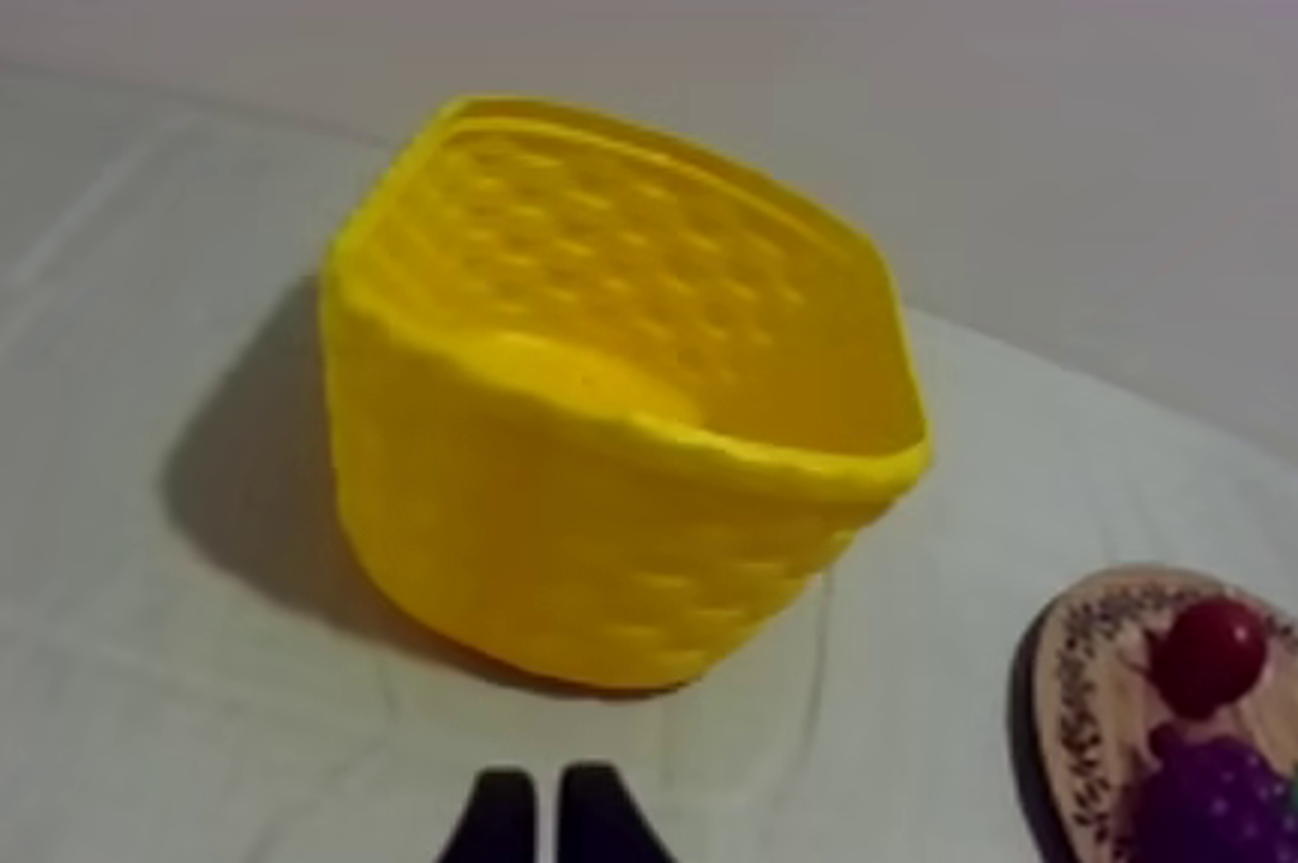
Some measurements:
Turning the photo upside down by spinning it 180 degrees, on which side would the red fruit seen at 1209,657 appear, left or right?
1. left 2. right
=> 1
If each were laid down on its own shelf, which would need the shorter shelf, the red fruit seen at 1209,657 or the basket seen at 717,334?
1. the red fruit 2. the basket
=> 1
